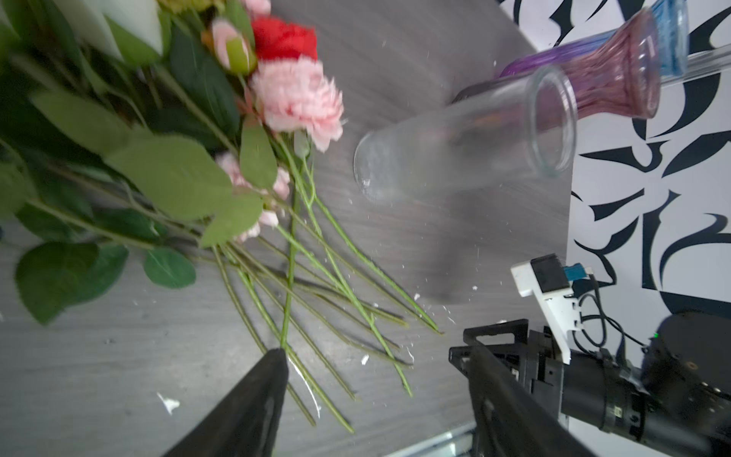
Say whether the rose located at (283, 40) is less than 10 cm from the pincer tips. Nope.
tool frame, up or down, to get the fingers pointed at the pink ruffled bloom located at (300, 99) up
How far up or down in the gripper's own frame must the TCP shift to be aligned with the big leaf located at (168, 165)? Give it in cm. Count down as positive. -4.7
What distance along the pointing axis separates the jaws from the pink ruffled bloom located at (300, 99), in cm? 15.2
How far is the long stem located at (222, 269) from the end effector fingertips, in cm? 18.7
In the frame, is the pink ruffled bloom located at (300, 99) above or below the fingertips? Above.
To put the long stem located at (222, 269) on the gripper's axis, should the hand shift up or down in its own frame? down
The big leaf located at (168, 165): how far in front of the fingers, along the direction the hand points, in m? 0.085
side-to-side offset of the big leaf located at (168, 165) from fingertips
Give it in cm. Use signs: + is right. -11.8
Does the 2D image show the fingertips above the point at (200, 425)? Yep.
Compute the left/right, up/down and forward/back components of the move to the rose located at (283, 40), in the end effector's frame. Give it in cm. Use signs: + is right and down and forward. [-7.4, -11.6, 19.1]
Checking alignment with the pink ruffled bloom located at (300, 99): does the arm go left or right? left
